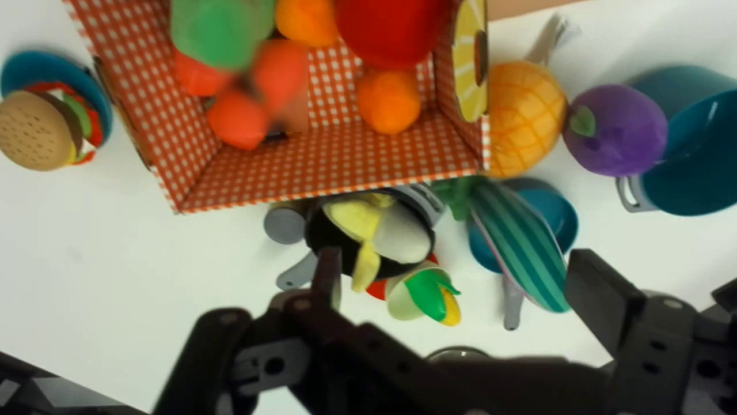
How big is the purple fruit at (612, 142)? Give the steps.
True span ~ 6.8 cm
Edge pixels: (604, 175), (627, 86)
Apparent span = sqrt((627 - 604)**2 + (175 - 86)**2) = 92 px
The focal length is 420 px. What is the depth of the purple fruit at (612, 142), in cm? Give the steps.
Distance = focal length * true span / apparent span = 420 * 6.8 / 92 = 31.0 cm
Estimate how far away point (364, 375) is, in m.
0.085
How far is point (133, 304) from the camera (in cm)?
55.5
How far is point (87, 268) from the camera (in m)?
0.522
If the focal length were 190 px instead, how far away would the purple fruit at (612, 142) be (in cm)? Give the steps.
Distance = focal length * true span / apparent span = 190 * 6.8 / 92 = 14.0 cm
